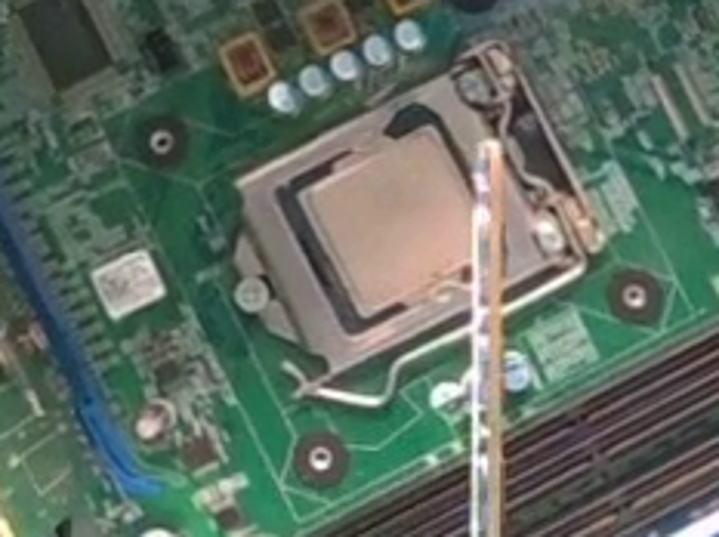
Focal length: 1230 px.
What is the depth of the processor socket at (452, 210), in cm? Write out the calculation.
Real size ≈ 7.3 cm
Opposite edges: (259, 318), (559, 152)
Apparent size = sqrt((559 - 259)^2 + (318 - 152)^2) = 343 px
Depth = focal length * real size / apparent size = 1230 * 7.3 / 343 = 26.2 cm
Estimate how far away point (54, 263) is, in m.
0.259
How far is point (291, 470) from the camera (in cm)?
25.9
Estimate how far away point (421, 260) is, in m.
0.256
